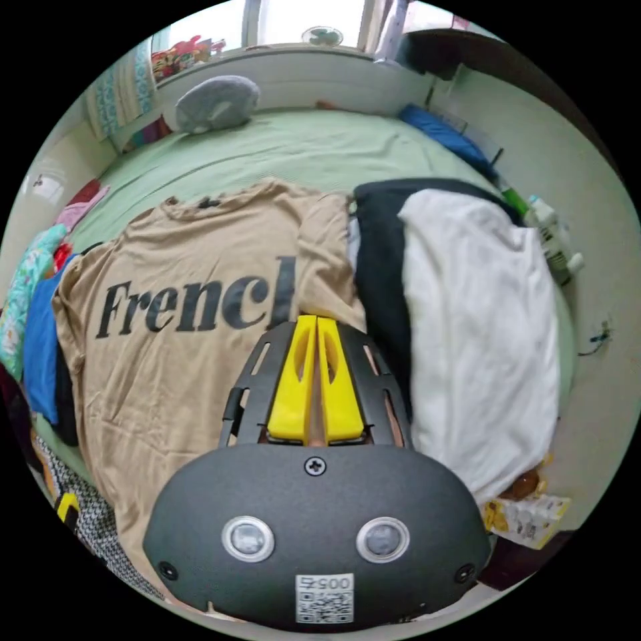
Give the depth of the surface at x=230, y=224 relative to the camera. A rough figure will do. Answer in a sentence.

Relative to the camera, the surface at x=230, y=224 sits at a depth of 10 in.

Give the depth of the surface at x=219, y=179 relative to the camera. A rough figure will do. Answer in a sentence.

Relative to the camera, the surface at x=219, y=179 sits at a depth of 12 in.

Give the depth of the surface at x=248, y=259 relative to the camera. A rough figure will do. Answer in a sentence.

Relative to the camera, the surface at x=248, y=259 sits at a depth of 9 in.

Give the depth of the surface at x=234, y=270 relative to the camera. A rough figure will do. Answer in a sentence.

Relative to the camera, the surface at x=234, y=270 sits at a depth of 9 in.

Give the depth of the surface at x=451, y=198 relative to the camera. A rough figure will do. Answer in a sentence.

Relative to the camera, the surface at x=451, y=198 sits at a depth of 5 in.

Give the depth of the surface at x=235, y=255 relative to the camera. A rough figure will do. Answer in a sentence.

Relative to the camera, the surface at x=235, y=255 sits at a depth of 9 in.

